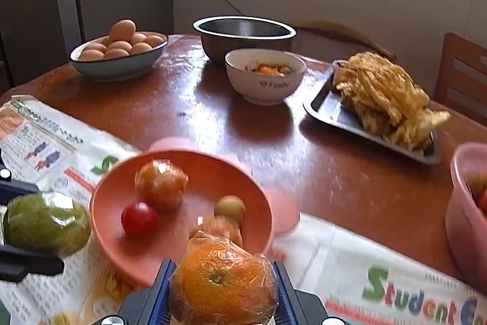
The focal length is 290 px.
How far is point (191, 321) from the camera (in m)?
0.091
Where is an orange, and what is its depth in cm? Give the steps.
Location: (221, 287)
Opposite edges: (173, 272), (270, 317)
Size in pixels = √((270 - 173)² + (317 - 272)²) = 107 px
Physical size ≈ 3.7 cm
Distance = focal length × physical size / size in pixels = 290 × 3.7 / 107 = 10.0 cm
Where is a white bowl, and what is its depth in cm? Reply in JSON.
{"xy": [261, 88], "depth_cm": 36.1}
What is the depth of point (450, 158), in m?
0.338
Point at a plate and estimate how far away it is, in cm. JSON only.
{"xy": [213, 177], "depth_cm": 27.1}
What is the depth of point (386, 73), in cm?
33.1
